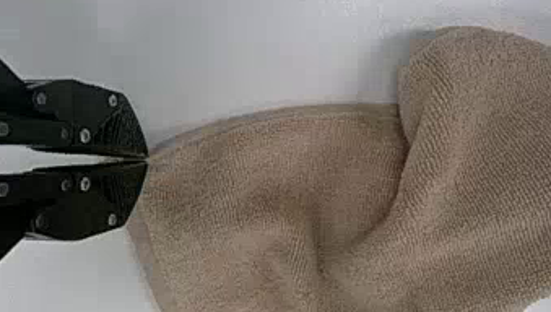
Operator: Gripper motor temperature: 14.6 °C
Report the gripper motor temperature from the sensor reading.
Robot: The gripper motor temperature is 14.6 °C.
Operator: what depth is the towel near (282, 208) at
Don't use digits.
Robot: Twenty-three centimetres.
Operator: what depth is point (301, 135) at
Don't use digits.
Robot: Twenty-two centimetres.
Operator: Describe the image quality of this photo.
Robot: Slightly grainy and soft
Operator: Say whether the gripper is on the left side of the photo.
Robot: Yes, it is.
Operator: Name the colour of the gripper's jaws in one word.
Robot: Black
